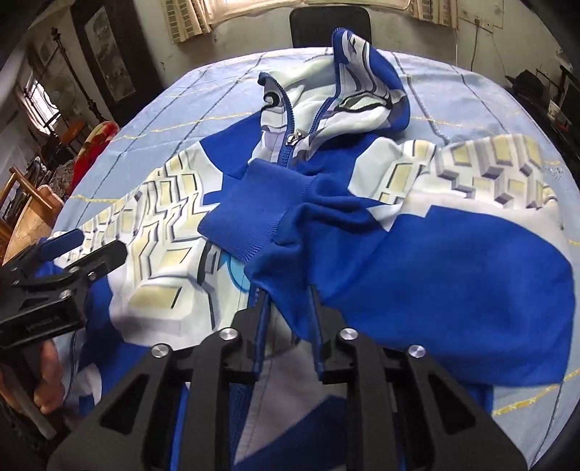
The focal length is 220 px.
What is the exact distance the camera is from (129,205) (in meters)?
0.195

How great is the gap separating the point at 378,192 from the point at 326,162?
47mm

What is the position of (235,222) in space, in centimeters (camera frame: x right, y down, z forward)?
(-3.3, -0.9, 14.0)

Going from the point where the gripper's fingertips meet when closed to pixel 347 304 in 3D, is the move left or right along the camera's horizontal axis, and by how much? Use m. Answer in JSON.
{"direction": "right", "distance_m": 0.029}

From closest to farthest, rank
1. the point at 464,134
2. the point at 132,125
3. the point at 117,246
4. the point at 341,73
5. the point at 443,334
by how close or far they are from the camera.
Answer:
the point at 443,334 → the point at 117,246 → the point at 464,134 → the point at 341,73 → the point at 132,125

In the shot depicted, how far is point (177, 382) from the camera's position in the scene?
0.060 metres

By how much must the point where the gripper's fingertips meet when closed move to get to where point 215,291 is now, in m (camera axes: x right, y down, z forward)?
(-0.049, -0.001, 0.010)

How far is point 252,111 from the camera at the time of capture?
26.7 centimetres

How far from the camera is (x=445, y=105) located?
224 mm

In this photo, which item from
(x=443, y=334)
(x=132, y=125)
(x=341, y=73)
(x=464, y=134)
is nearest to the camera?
(x=443, y=334)

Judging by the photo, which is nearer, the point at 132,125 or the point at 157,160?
the point at 157,160

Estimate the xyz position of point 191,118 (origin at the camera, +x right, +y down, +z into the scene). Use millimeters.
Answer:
(-156, -193, 301)

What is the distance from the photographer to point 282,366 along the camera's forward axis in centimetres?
10.8

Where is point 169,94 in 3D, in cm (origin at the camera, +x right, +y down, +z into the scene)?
(-29.5, -35.8, 41.7)

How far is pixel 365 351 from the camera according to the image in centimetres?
6.4

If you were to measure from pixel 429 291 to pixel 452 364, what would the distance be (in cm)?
4.3

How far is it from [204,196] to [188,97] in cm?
35.1

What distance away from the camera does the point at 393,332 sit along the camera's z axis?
90mm

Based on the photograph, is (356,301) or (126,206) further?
(126,206)

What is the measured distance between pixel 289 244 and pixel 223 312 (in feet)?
0.204

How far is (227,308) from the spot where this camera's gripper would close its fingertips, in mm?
41

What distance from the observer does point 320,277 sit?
119 millimetres

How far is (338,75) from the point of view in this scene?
24.6 centimetres

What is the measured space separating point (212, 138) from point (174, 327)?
18.5cm

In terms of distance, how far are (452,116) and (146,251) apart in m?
0.390

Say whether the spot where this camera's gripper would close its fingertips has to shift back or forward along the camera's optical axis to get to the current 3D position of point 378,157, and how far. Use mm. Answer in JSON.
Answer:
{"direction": "forward", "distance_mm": 26}

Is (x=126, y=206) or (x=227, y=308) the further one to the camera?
(x=126, y=206)
